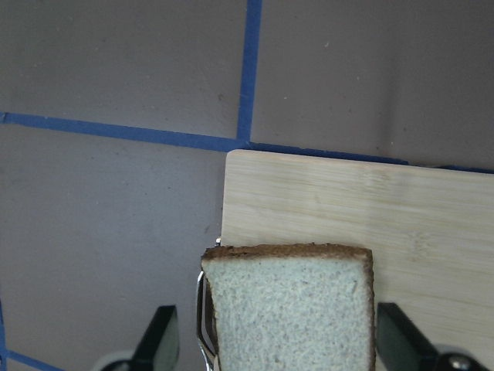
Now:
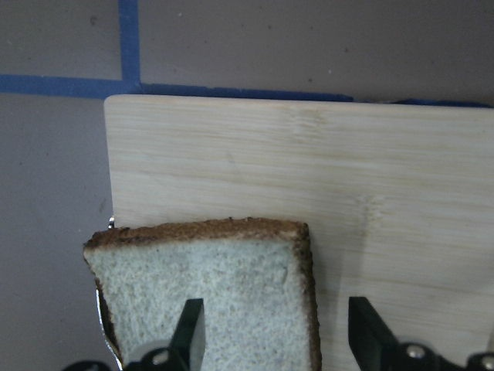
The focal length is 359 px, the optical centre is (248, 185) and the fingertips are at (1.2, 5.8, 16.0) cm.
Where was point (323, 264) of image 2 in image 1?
[381, 281]
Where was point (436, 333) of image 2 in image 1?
[465, 338]
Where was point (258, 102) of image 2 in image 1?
[341, 162]
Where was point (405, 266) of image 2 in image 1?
[444, 285]
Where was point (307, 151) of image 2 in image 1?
[375, 198]
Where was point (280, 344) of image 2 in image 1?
[346, 340]
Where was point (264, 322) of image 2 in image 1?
[336, 322]
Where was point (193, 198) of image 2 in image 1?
[285, 227]
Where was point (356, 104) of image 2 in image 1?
[412, 167]
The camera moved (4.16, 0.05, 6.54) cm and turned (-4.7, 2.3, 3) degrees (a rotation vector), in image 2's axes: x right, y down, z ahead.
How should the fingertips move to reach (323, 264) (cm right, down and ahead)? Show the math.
In image 1: (381, 281)
Lens distortion: small
With the camera's turn undone = (381, 281) rotated by (4.7, -2.3, -3) degrees = (367, 243)
Parallax in x = 367 - 323 = 44 px
Pixels from centre = 367 - 248 = 119 px
Depth = (focal length * move right - pixels from centre * move ahead) / parallax = (359 * 4.16 - 119 * 6.54) / 44 = (1493.44 - 778.26) / 44 = 715.18 / 44 = 16.3 cm
Right of the camera = (x - centre x) * depth / focal length = (323 - 248) * 16.3 / 359 = 3.4 cm
Down from the camera = (y - centre y) * depth / focal length = (264 - 185) * 16.3 / 359 = 3.6 cm
From the fingertips = (right, down, depth) - fingertips = (3.4, 3.6, 16.3) - (1.2, 5.8, 16.0) = (2.2, -2.2, 0.3) cm
Would closing now pinch that exact spot? no
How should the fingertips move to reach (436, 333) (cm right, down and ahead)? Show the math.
In image 1: (465, 338)
Lens distortion: small
With the camera's turn undone = (465, 338) rotated by (4.7, -2.3, -3) degrees = (446, 291)
Parallax in y = 291 - 333 = -42 px
Pixels from centre = 291 - 185 = 106 px
Depth = (focal length * move down - pixels from centre * move ahead) / parallax = (359 * 0.05 - 106 * 6.54) / (-42) = (17.95 - 693.24) / (-42) = -675.29 / (-42) = 16.1 cm
Right of the camera = (x - centre x) * depth / focal length = (436 - 248) * 16.1 / 359 = 8.4 cm
Down from the camera = (y - centre y) * depth / focal length = (333 - 185) * 16.1 / 359 = 6.6 cm
From the fingertips = (right, down, depth) - fingertips = (8.4, 6.6, 16.1) - (1.2, 5.8, 16.0) = (7.2, 0.8, 0.1) cm
Would closing now pinch that exact spot? no
